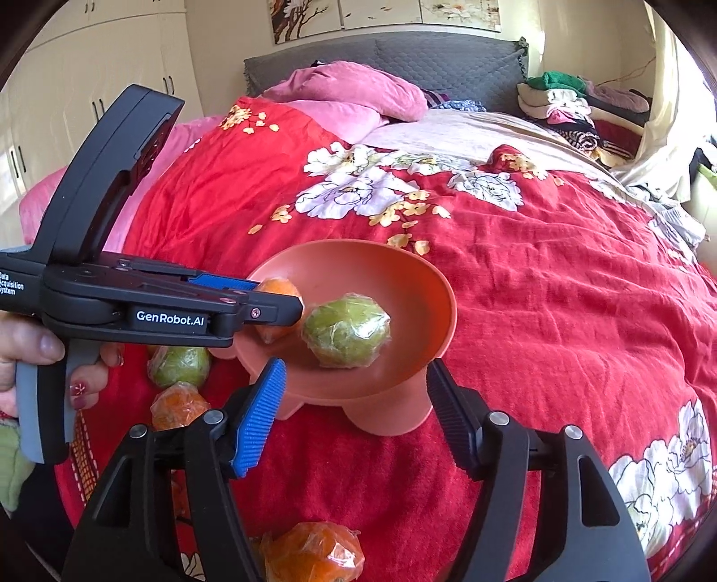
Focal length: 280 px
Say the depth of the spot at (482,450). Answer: The spot at (482,450) is at a depth of 0.061 m.
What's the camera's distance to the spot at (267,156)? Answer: By my estimate, the spot at (267,156) is 0.380 m from the camera.
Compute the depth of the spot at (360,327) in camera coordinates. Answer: From the viewpoint of this photo, the spot at (360,327) is 0.148 m away.
